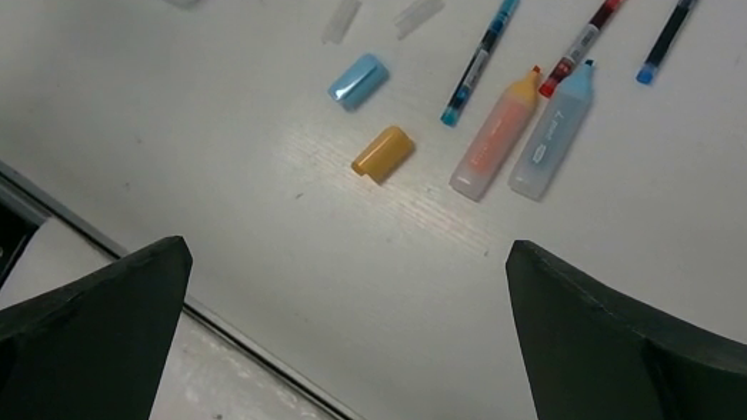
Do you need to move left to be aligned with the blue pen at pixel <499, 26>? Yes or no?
No.
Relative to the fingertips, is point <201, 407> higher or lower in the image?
Lower.
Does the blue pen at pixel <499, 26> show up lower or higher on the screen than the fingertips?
Higher.
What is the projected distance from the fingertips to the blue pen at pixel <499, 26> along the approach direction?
About 0.268 metres.
